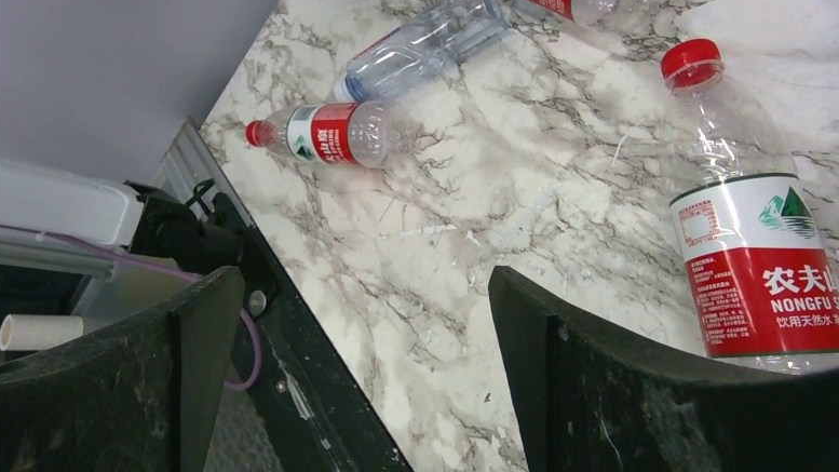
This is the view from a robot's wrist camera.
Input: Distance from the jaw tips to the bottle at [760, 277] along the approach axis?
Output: That'd be 1.6 inches.
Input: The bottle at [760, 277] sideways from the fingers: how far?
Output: Roughly 7.7 inches right.
